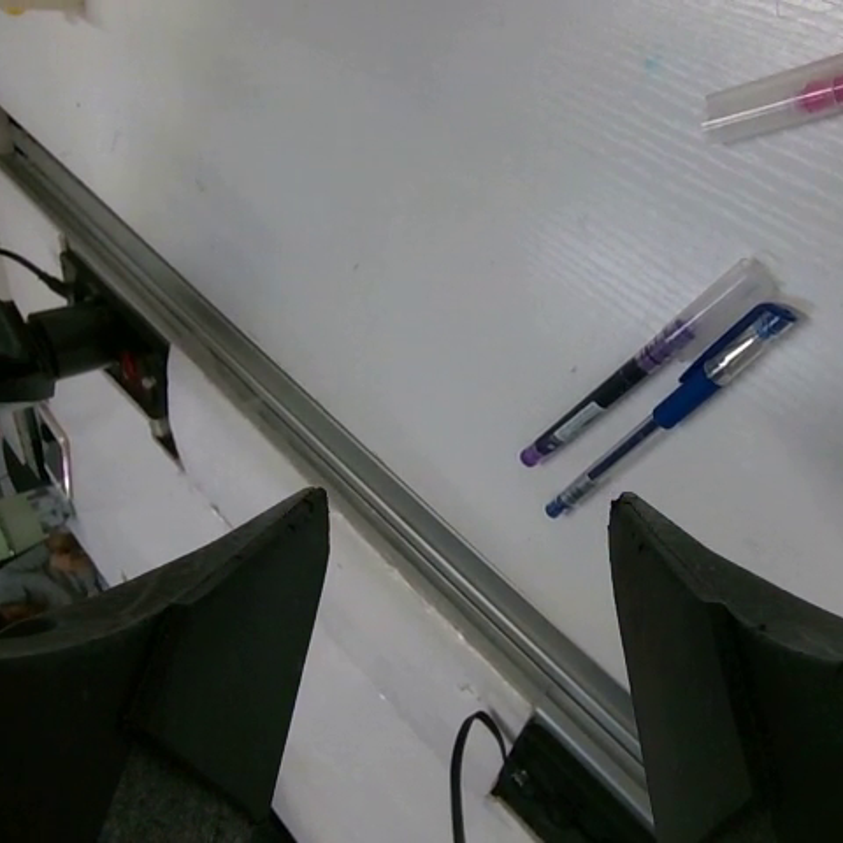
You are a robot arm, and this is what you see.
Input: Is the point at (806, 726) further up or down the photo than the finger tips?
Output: Down
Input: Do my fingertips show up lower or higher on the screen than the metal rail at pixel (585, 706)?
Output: Higher
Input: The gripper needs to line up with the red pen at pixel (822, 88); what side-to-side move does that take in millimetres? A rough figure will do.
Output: 98 millimetres right
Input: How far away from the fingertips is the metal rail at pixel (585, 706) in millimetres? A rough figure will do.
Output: ~269 millimetres
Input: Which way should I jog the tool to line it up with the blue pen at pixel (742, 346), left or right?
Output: Right
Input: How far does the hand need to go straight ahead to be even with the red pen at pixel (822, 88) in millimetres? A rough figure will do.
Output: ~114 millimetres
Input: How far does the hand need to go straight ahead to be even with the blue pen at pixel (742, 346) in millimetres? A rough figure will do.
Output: ~88 millimetres
